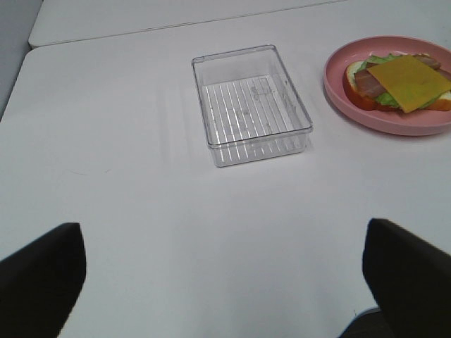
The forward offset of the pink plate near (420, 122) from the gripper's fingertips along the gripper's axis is 352 mm.
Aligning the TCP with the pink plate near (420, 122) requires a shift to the right.
